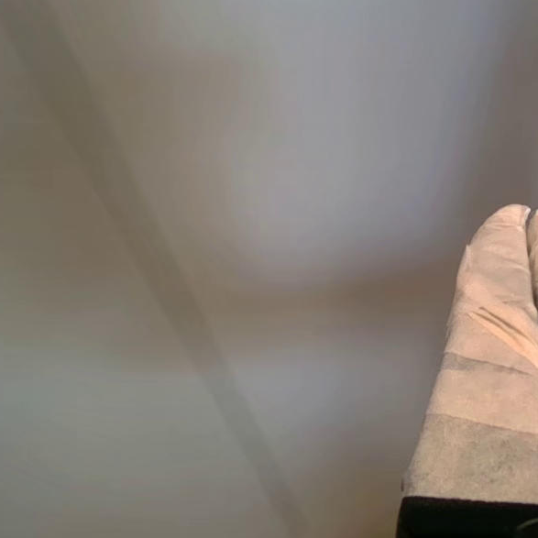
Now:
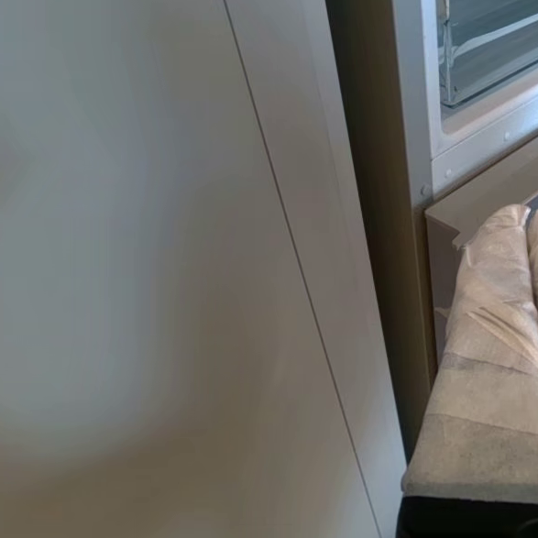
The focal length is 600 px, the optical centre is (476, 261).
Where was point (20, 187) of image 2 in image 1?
[340, 24]
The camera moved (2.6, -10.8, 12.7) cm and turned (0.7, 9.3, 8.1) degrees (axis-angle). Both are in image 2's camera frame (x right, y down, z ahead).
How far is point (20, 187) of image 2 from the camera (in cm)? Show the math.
Same point in image 1: (340, 24)
Lens distortion: too large to triangulate
Depth by eye ~ 27.4 cm
